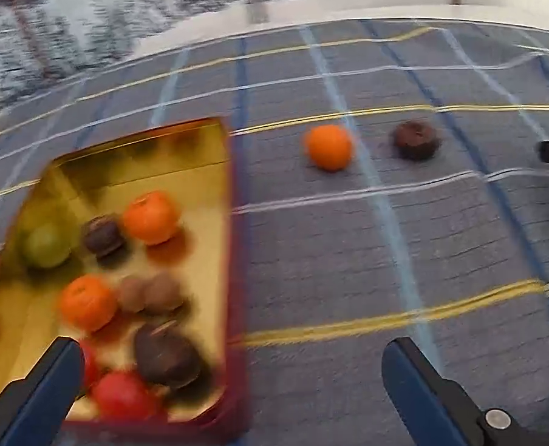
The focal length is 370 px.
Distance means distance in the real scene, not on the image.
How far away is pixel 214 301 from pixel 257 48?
437 mm

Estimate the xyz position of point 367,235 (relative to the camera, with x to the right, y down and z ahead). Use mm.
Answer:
(63, 8, 250)

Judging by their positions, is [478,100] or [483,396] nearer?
[483,396]

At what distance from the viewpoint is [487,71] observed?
15.86 inches

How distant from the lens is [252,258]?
0.825 feet

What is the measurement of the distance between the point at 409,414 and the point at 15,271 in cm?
27.5

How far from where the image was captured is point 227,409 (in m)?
0.140

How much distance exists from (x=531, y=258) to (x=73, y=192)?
0.390m

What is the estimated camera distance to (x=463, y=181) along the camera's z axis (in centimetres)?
27.2

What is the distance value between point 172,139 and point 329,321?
0.199 metres

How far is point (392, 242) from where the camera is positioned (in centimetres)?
24.2

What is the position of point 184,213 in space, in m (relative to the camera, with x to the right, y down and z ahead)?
(-0.071, -0.007, 0.292)

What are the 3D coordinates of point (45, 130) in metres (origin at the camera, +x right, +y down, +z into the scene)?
(-0.344, -0.146, 0.482)

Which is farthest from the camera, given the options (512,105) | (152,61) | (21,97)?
(21,97)

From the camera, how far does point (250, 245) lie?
260 mm

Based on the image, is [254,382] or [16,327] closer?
[254,382]

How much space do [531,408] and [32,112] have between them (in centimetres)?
77.4

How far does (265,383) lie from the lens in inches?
7.44

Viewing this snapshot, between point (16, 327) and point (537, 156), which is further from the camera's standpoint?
point (537, 156)

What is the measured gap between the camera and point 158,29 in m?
0.710

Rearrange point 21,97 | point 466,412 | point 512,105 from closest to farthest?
point 466,412 < point 512,105 < point 21,97

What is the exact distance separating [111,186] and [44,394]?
291 millimetres

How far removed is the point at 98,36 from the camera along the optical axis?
67.9 cm
